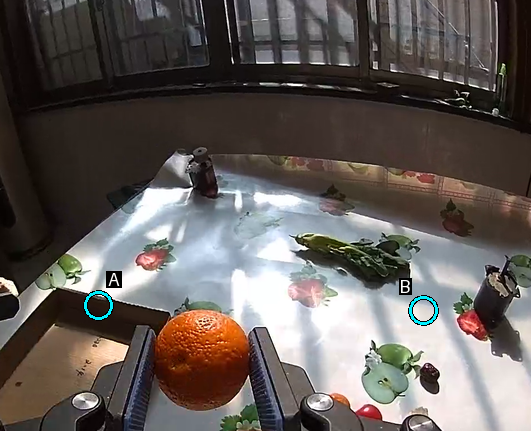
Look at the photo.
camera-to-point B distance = 0.45 m
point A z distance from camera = 0.43 m
